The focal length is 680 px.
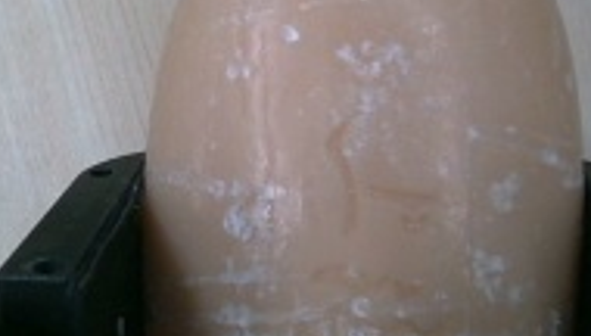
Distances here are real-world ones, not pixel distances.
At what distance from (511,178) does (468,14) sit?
0.02 m

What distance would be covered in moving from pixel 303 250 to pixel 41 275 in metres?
0.03

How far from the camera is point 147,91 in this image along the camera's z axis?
0.491 feet

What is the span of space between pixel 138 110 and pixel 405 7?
9.2cm

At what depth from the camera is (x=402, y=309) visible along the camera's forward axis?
0.226 feet

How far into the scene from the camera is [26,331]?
6.5 cm

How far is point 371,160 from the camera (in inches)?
2.72

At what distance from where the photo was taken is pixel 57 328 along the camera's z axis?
0.212ft

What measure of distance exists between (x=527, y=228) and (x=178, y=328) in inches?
1.57

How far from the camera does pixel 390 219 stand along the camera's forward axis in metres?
0.07

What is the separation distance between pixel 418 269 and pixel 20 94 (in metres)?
0.11

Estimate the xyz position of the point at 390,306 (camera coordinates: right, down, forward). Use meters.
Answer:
(0.010, 0.014, 0.069)

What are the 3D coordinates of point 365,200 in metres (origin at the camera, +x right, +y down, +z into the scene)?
(0.007, 0.003, 0.069)

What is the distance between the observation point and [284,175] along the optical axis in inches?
2.75

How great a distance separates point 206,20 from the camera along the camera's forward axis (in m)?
0.07

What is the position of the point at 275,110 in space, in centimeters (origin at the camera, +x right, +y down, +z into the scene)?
(-0.2, -0.6, 7.0)

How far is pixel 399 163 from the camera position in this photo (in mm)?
69

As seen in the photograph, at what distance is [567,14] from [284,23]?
0.10 meters
